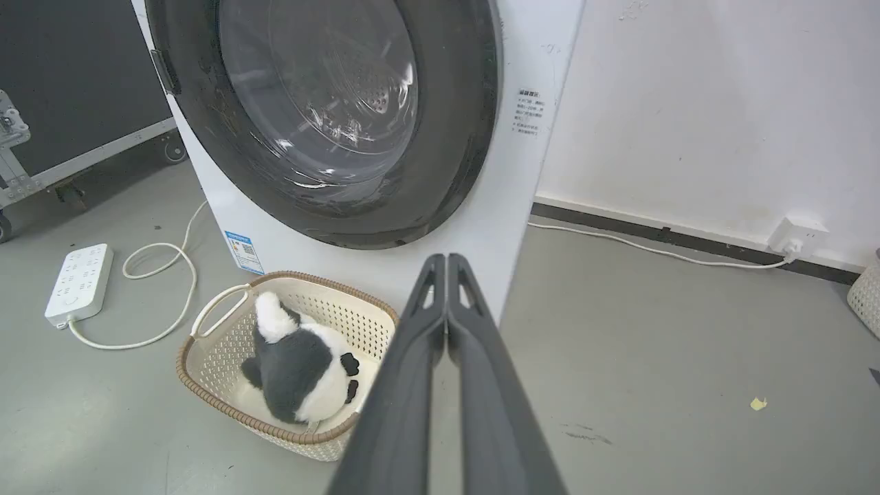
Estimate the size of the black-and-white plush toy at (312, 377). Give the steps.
Actual span ≈ 19.1 cm
Opposite edges: (254, 342), (350, 401)
Span in the image = √((350 - 254)² + (401 - 342)²) = 113 px
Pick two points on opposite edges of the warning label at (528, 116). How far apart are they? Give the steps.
Actual span ≈ 4.6 cm
Opposite edges: (526, 135), (533, 91)
Span in the image = √((533 - 526)² + (135 - 91)²) = 45 px
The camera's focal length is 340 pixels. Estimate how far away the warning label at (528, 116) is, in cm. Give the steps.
Depth = focal length · actual span / span in the image = 340 · 4.6 / 45 = 34.8 cm
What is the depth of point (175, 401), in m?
0.570
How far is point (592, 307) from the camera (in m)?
0.788
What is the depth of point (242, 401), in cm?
56.5
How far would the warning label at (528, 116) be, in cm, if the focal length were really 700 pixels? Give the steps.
Depth = focal length · actual span / span in the image = 700 · 4.6 / 45 = 71.6 cm
